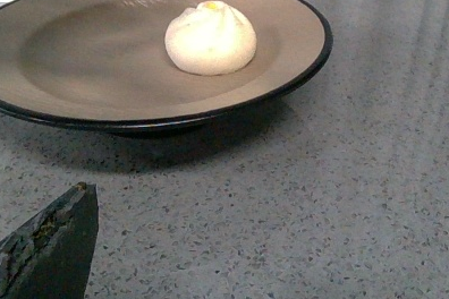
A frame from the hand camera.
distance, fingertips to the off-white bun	0.18 metres.
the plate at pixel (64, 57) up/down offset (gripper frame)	Down: 0.06 metres.
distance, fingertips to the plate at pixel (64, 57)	0.23 metres.
